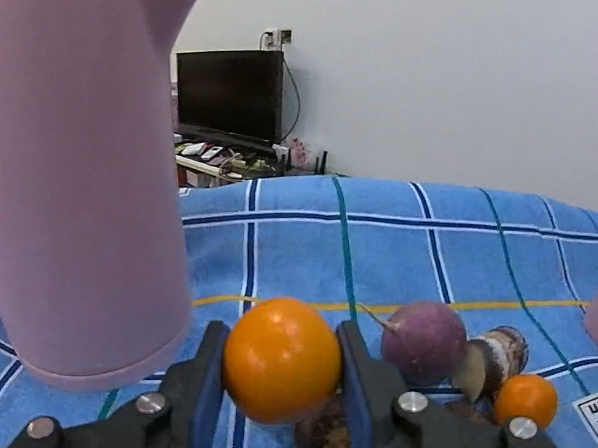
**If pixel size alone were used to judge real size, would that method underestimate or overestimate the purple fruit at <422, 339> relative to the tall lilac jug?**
underestimate

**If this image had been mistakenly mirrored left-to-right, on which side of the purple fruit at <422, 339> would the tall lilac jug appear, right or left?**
right

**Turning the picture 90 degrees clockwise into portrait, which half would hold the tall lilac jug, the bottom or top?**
top

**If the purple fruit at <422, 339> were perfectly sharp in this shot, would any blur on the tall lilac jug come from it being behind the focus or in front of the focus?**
in front of the focus

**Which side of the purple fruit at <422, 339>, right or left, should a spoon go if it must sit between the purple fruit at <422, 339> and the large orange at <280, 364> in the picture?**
left

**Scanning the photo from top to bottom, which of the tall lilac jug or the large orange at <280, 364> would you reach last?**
the large orange

